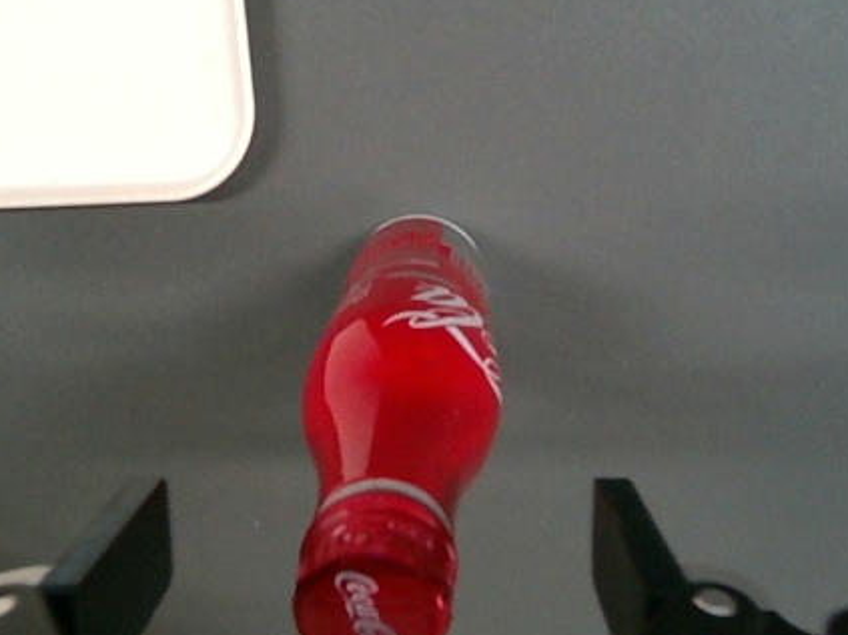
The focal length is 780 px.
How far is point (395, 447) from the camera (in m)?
0.152
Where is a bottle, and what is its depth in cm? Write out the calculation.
Location: (403, 373)
Opposite edges: (305, 425), (479, 467)
Span in pixels = √((479 - 305)² + (467 - 425)²) = 179 px
Real span ≈ 3.9 cm
Depth = focal length · real span / span in pixels = 780 · 3.9 / 179 = 17.0 cm
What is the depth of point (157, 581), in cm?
13.7
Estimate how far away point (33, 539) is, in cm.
33.1
